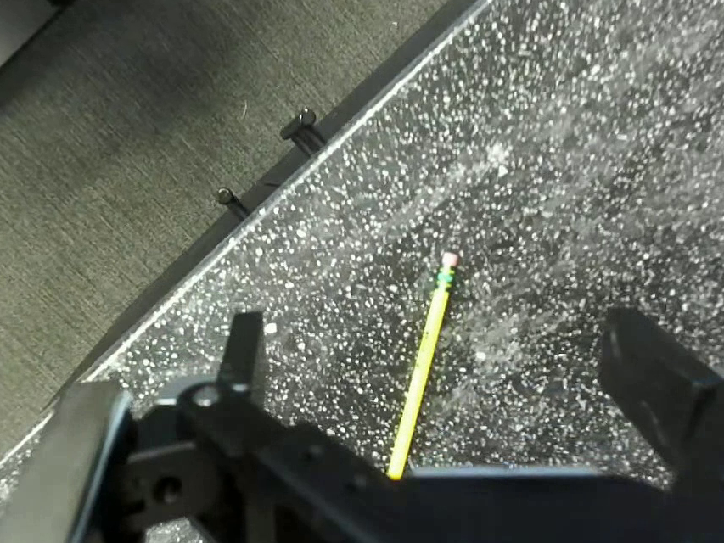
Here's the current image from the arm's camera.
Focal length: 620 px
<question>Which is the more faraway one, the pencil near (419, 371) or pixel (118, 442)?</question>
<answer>The pencil near (419, 371).</answer>
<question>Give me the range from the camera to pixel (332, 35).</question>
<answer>116.7 centimeters.</answer>
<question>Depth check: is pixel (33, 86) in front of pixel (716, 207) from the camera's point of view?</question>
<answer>No.</answer>
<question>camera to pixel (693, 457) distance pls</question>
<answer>9.7 centimeters.</answer>
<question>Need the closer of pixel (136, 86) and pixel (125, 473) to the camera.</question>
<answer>Pixel (125, 473).</answer>
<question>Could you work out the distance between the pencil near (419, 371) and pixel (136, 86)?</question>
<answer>97.5 centimeters.</answer>
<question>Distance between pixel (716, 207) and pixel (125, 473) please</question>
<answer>34.5 centimeters.</answer>
